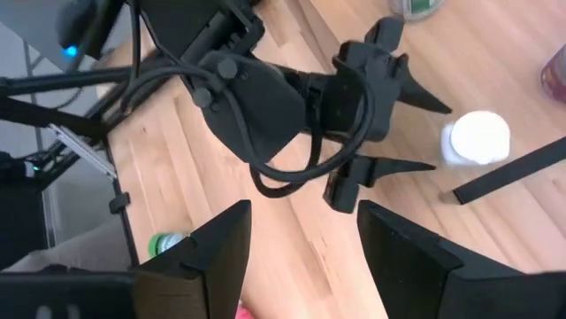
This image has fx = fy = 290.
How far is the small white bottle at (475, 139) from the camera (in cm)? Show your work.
True size ≈ 4.3 cm
Opposite edges: (473, 112), (477, 165)
Size in the image = sqrt((477 - 473)^2 + (165 - 112)^2) = 53 px
Depth = focal length * true size / size in the image = 290 * 4.3 / 53 = 23.5 cm
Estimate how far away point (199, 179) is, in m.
0.502
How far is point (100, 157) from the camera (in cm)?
59.2
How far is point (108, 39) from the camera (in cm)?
65.2
